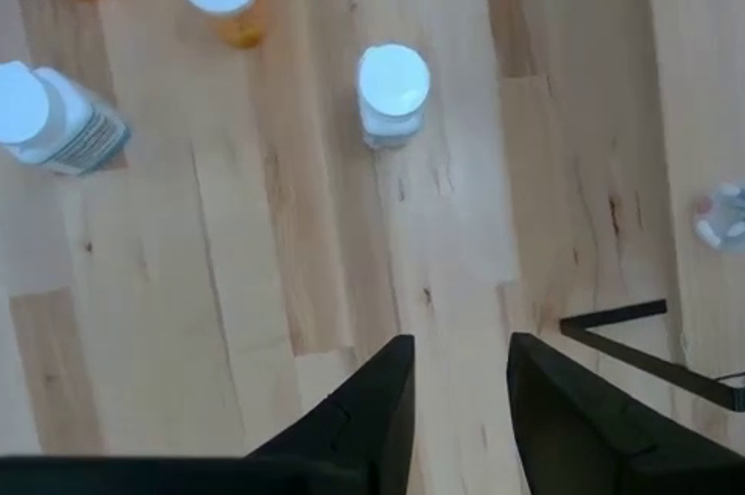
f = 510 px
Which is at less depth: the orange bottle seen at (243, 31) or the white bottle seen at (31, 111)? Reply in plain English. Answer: The closer one is the white bottle.
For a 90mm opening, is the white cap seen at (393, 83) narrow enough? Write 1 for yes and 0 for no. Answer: 1
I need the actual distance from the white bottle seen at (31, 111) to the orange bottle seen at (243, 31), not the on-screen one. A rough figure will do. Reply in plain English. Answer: I get 129mm.
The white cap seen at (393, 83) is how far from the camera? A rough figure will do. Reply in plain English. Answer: Estimated at 275mm.
